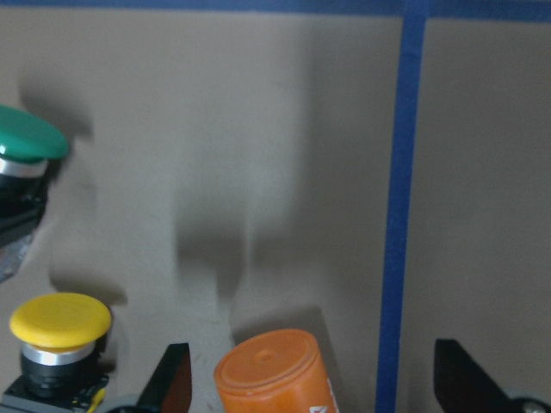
[INFO] fingertips to the green button (millimeters): 139
